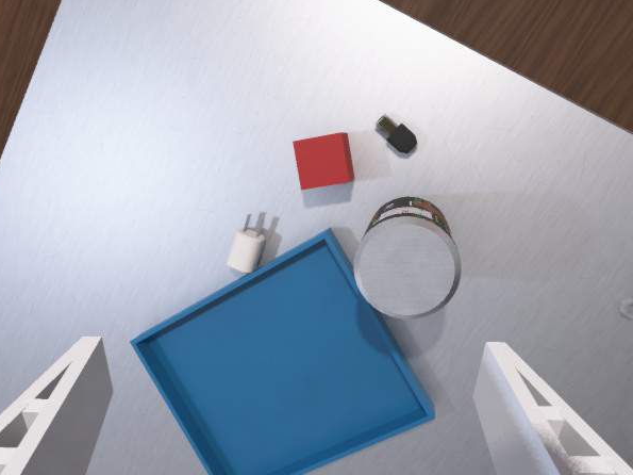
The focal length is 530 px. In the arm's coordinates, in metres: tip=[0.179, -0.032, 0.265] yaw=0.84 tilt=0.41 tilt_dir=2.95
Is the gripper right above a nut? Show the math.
Nut: at (625, 306)
Where the gripper would land: (389, 184)
Error right in the image ≈ 0.183 m
Error up in the image ≈ -0.089 m
Image right, in the arm's axes = (cos(yaw), sin(yaw)) = (cos(0.84), sin(0.84)) = (0.667, 0.745)
Image up, in the arm's axes = (-sin(yaw), cos(yaw)) = (-0.745, 0.667)
Move = error right × image right + error up × image up = 0.183 × (0.667, 0.745) + (-0.089) × (-0.745, 0.667) = (0.188, 0.077) m
Goal = tip + move = (0.179, -0.032) + (0.188, 0.077) = (0.367, 0.045) m
Distance to move = √(0.188² + 0.077²) = 0.203 m
Lined up (within 0.02 m)? 0.203 ≥ 0.02, so no
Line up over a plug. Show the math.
Plug: at (397, 134)
Where the gripper would land: (389, 184)
Error right in the image ≈ 0.005 m
Error up in the image ≈ 0.041 m
Image right, in the arm's axes = (cos(yaw), sin(yaw)) = (cos(0.84), sin(0.84)) = (0.667, 0.745)
Image up, in the arm's axes = (-sin(yaw), cos(yaw)) = (-0.745, 0.667)
Move = error right × image right + error up × image up = 0.005 × (0.667, 0.745) + 0.041 × (-0.745, 0.667) = (-0.027, 0.031) m
Goal = tip + move = (0.179, -0.032) + (-0.027, 0.031) = (0.152, -0.001) m
Distance to move = √((-0.027)² + 0.031²) = 0.041 m
Lined up before the move (within 0.02 m)? 0.041 ≥ 0.02, so no
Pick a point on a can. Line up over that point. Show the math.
Can: at (407, 260)
Where the gripper would land: (389, 184)
Error right in the image ≈ 0.019 m
Error up in the image ≈ -0.036 m
Image right, in the arm's axes = (cos(yaw), sin(yaw)) = (cos(0.84), sin(0.84)) = (0.667, 0.745)
Image up, in the arm's axes = (-sin(yaw), cos(yaw)) = (-0.745, 0.667)
Move = error right × image right + error up × image up = 0.019 × (0.667, 0.745) + (-0.036) × (-0.745, 0.667) = (0.039, -0.010) m
Goal = tip + move = (0.179, -0.032) + (0.039, -0.010) = (0.218, -0.042) m
Distance to move = √(0.039² + (-0.010)²) = 0.040 m
Lined up before the move (within 0.02 m)? 0.040 ≥ 0.02, so no
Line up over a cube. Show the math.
Cube: at (323, 161)
Where the gripper would land: (389, 184)
Error right in the image ≈ -0.049 m
Error up in the image ≈ 0.020 m
Image right, in the arm's axes = (cos(yaw), sin(yaw)) = (cos(0.84), sin(0.84)) = (0.667, 0.745)
Image up, in the arm's axes = (-sin(yaw), cos(yaw)) = (-0.745, 0.667)
Move = error right × image right + error up × image up = -0.049 × (0.667, 0.745) + 0.020 × (-0.745, 0.667) = (-0.048, -0.023) m
Goal = tip + move = (0.179, -0.032) + (-0.048, -0.023) = (0.131, -0.055) m
Distance to move = √((-0.048)² + (-0.023)²) = 0.053 m
Lined up before the move (within 0.02 m)? 0.053 ≥ 0.02, so no
